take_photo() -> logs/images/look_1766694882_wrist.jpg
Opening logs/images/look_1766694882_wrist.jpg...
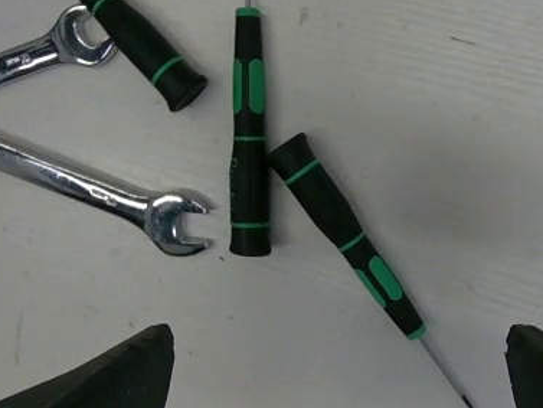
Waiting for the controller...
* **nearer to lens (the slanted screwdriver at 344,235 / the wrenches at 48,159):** The slanted screwdriver
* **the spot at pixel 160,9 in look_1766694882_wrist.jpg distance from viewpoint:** 24.3 cm
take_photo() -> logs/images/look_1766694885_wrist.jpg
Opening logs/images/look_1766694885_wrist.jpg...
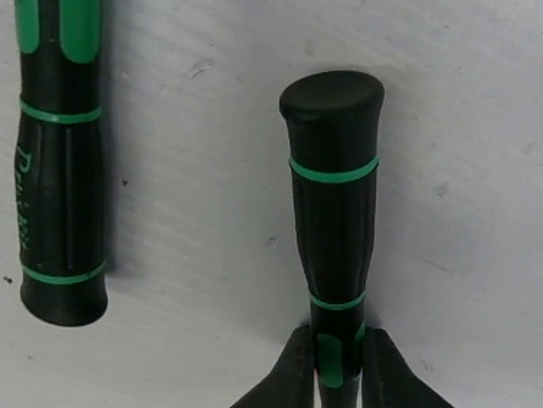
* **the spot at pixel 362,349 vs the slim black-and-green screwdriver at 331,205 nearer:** The slim black-and-green screwdriver at 331,205
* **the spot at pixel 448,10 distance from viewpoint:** 9.9 cm
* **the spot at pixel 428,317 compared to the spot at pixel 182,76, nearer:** The spot at pixel 182,76
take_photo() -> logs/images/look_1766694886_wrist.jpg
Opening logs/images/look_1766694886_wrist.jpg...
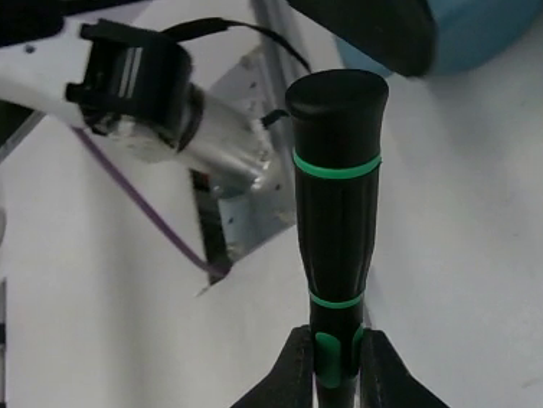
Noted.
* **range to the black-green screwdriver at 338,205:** 10.6 cm
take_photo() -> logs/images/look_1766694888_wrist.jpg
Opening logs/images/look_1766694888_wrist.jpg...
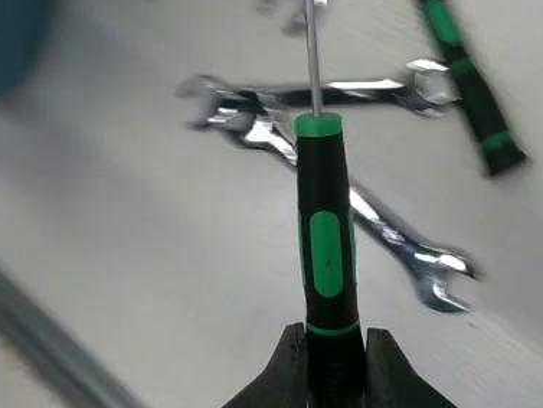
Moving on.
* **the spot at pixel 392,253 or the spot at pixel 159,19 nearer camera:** The spot at pixel 392,253
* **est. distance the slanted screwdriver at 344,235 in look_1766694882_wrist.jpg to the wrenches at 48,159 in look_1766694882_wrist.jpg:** 13.9 cm
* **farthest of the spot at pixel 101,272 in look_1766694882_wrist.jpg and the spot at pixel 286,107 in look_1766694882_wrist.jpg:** The spot at pixel 101,272 in look_1766694882_wrist.jpg
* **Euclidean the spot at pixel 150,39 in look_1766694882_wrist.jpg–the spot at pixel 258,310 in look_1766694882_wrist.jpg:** 12.0 cm
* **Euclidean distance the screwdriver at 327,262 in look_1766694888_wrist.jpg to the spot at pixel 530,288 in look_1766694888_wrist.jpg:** 13.8 cm
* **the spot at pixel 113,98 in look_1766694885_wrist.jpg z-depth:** 11.4 cm
